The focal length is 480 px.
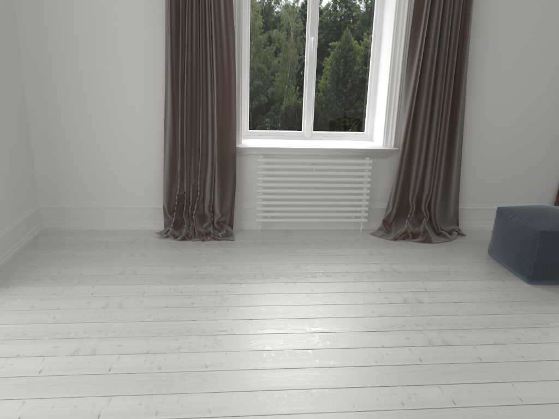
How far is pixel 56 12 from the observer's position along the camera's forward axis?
331 cm

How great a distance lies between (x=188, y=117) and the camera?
11.4 ft

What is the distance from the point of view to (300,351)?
2.26 meters

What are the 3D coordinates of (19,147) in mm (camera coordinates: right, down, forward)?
(-1799, -430, 3356)

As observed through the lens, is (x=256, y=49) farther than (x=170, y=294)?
Yes

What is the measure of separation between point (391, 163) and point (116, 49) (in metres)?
2.22

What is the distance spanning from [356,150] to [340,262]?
938 millimetres

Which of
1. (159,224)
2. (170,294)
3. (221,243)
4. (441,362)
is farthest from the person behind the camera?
(159,224)

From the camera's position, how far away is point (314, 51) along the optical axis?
3.86m

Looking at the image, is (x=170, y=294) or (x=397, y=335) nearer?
(x=397, y=335)

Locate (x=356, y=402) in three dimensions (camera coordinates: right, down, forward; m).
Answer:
(0.31, 0.77, 1.93)

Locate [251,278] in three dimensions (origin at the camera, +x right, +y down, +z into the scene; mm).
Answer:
(-171, 429, 3006)

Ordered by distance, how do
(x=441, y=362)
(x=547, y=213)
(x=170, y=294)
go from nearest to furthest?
(x=441, y=362) < (x=170, y=294) < (x=547, y=213)

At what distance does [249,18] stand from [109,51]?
108 centimetres

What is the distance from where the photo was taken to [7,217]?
10.4ft

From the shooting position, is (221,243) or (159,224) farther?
(159,224)

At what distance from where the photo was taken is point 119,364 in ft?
6.95

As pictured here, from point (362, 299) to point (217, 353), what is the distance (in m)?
0.96

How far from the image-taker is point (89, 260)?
3193 millimetres

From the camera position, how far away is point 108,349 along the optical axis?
2224 mm

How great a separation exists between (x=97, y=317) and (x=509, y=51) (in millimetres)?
3423

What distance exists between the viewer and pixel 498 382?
209 centimetres

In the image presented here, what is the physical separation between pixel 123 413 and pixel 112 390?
15cm
